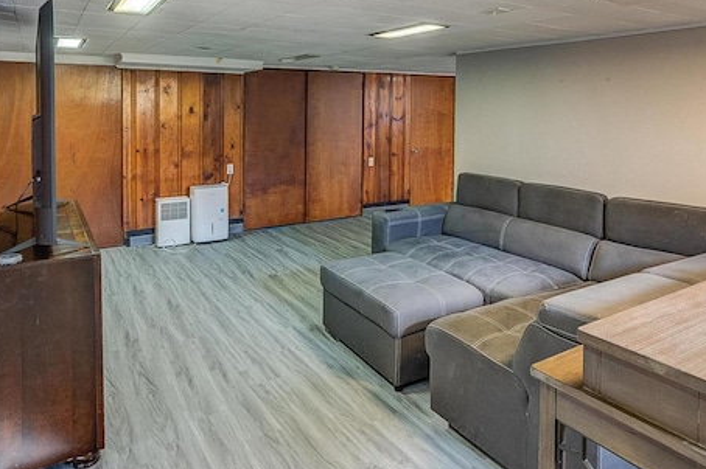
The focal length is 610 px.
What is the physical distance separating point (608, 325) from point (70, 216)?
130 inches

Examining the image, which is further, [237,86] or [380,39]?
[237,86]

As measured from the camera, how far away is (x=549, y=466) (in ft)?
5.92

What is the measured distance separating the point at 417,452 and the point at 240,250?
5.03m

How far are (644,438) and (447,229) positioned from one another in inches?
170

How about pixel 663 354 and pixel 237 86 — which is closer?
pixel 663 354

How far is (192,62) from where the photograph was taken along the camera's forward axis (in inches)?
285

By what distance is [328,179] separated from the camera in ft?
31.0

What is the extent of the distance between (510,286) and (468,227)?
4.90 ft

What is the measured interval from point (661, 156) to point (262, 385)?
3.23 m

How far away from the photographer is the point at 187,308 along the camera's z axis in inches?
211

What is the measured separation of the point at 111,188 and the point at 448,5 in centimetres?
551

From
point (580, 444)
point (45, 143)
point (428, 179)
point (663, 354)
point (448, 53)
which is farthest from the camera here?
point (428, 179)

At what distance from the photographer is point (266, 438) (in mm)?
3136

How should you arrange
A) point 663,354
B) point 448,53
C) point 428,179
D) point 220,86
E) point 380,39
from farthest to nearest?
1. point 428,179
2. point 220,86
3. point 448,53
4. point 380,39
5. point 663,354

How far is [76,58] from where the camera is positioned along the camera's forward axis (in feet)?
23.5

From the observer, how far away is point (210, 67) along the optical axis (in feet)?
24.5

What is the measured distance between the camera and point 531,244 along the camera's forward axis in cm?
488

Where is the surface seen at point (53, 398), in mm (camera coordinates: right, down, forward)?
(-1327, 733, 2749)

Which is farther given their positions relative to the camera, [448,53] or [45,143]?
[448,53]

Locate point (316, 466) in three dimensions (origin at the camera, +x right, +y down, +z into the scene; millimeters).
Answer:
(-174, 1115, 2868)

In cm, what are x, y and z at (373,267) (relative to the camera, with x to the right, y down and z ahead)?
(16, 25, 444)

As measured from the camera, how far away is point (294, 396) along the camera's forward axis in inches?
142
